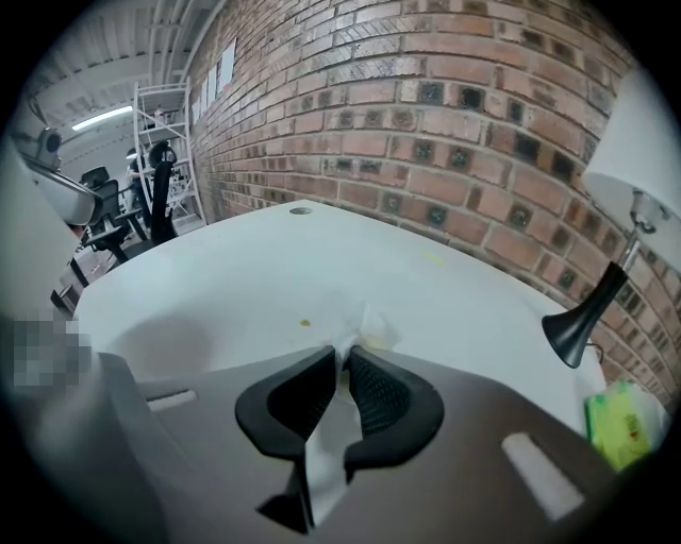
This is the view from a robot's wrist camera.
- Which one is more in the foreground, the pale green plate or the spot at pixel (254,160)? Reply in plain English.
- I'd need a view that shows the pale green plate, and this one doesn't.
- If I drew a straight line from the spot at pixel (374,151) to the spot at pixel (248,228), how long would it be? Reply in plain English.
- The vector from the spot at pixel (374,151) to the spot at pixel (248,228) has a length of 31 cm.
- Find the crumpled white tissue. Give the pixel, then the depth in centimetres.
- (367,324), 13 cm
